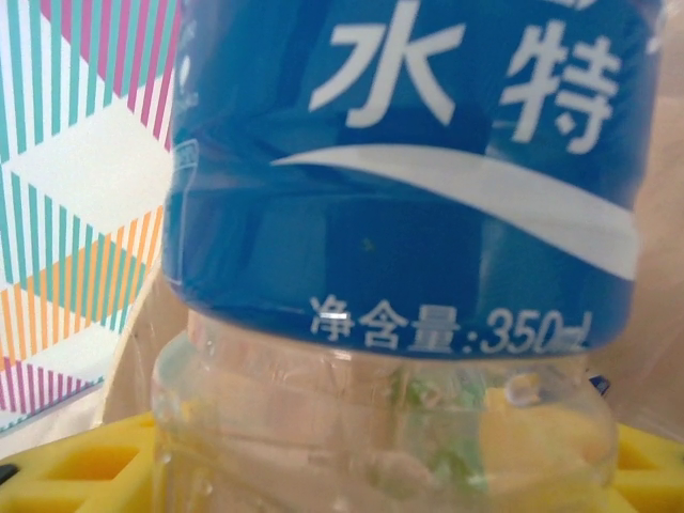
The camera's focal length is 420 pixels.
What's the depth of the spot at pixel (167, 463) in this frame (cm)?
6.3cm

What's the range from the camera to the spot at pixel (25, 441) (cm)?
46.6cm

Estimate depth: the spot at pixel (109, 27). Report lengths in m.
0.228m

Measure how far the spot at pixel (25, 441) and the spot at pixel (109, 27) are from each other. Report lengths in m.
0.466m

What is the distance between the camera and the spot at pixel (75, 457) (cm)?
6.6cm

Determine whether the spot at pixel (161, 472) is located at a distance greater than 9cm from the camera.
no

